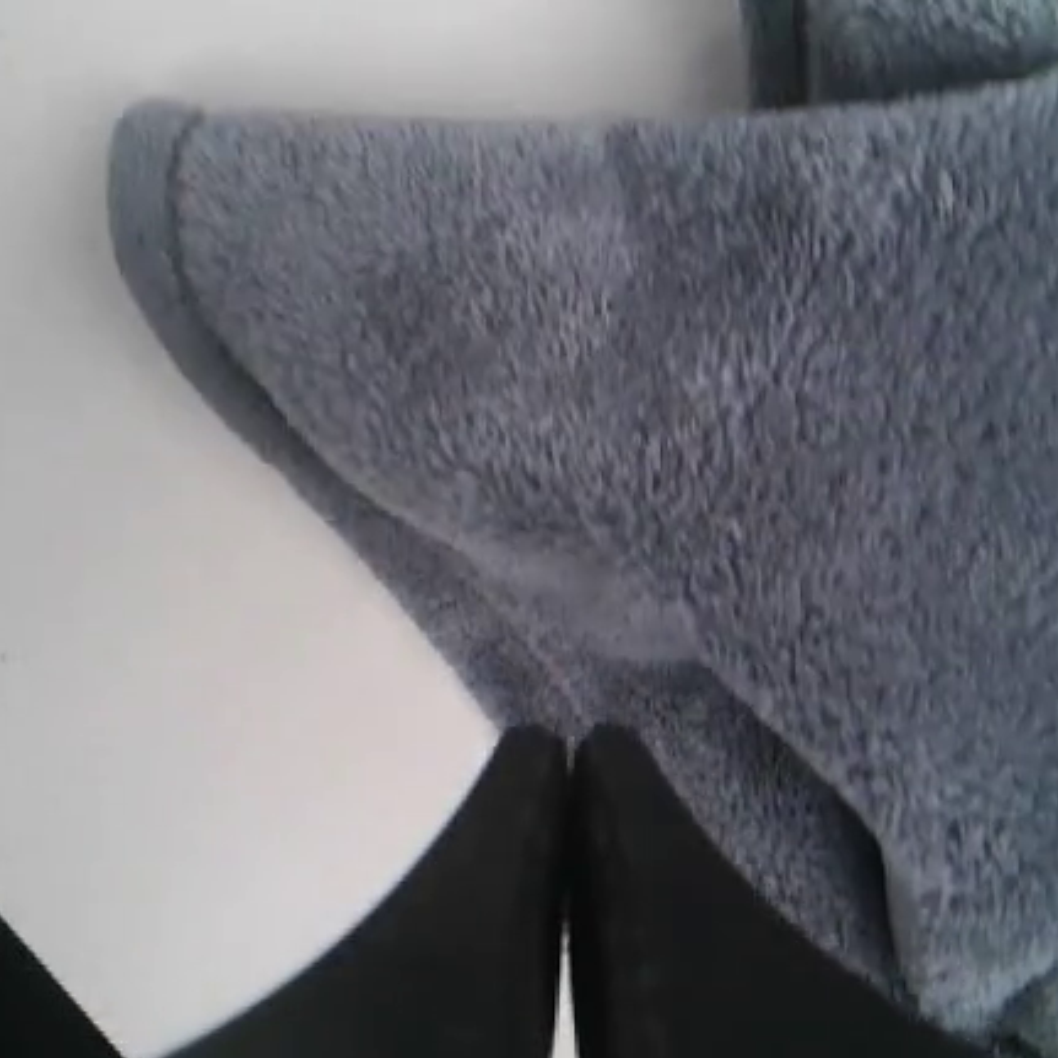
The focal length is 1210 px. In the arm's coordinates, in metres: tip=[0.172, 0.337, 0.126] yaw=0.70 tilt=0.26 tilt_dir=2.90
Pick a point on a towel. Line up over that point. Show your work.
Towel: pixel (862, 443)
Where the gripper would land: (641, 632)
Offset right in the image ≈ 0.032 m
Offset up in the image ≈ 0.041 m
Image right, in the arm's axes = (cos(yaw), sin(yaw)) = (cos(0.70), sin(0.70)) = (0.765, 0.644)
Image up, in the arm's axes = (-sin(yaw), cos(yaw)) = (-0.644, 0.765)
Move = offset right · image right + offset up · image up = 0.032 · (0.765, 0.644) + 0.041 · (-0.644, 0.765) = (-0.002, 0.052) m
New position = tip + move = (0.172, 0.337) + (-0.002, 0.052) = (0.170, 0.389) m
Length of the move = √((-0.002)² + 0.052²) = 0.052 m
Lined up before the move (within 0.02 m)? 0.052 ≥ 0.02, so no
